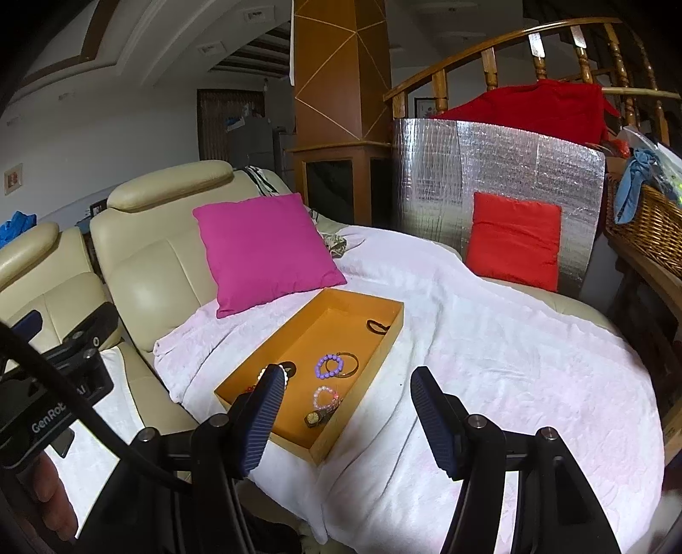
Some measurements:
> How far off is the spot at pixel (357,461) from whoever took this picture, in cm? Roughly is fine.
32 centimeters, roughly.
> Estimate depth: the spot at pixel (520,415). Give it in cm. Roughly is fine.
Depth: 34 centimeters.
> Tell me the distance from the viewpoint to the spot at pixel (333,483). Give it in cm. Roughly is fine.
That's 30 centimeters.
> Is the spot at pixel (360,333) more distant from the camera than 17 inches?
yes
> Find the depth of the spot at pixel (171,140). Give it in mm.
Depth: 2892 millimeters.
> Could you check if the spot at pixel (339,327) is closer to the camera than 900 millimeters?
yes
